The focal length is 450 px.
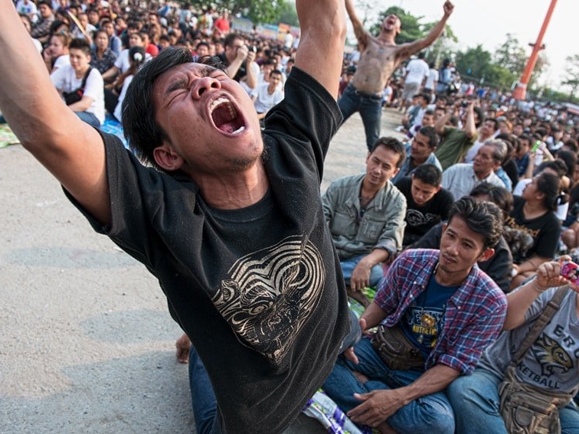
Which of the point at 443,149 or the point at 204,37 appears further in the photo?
the point at 204,37

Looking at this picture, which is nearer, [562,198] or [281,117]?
[281,117]

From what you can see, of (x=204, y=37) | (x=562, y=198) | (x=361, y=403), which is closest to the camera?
(x=361, y=403)

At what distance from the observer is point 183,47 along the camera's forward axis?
141 centimetres

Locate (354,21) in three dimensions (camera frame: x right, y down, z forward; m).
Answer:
(0.73, -2.18, 4.93)

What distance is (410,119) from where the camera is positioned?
13.1 meters

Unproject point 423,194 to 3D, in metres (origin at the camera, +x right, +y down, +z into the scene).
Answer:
(1.23, -0.20, 4.05)

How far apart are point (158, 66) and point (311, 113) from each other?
0.49m

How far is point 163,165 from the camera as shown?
1.31 m

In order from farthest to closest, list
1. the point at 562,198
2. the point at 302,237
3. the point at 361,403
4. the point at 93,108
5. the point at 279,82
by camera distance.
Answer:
the point at 279,82, the point at 93,108, the point at 562,198, the point at 361,403, the point at 302,237

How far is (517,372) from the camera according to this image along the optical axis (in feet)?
8.28

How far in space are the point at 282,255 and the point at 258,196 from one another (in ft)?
0.63

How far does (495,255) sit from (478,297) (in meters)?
1.24

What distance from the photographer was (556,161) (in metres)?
5.14

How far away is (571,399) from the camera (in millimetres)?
2433

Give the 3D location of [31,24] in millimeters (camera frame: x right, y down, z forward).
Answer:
(-5435, -4063, 9595)

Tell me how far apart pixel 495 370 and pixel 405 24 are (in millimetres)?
62563

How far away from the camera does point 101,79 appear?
575 centimetres

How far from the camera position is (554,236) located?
13.4ft

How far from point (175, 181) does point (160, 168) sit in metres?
0.15

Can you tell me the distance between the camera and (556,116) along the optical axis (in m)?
32.8

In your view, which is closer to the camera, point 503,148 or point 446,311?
point 446,311

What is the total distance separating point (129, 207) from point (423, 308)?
74.9 inches
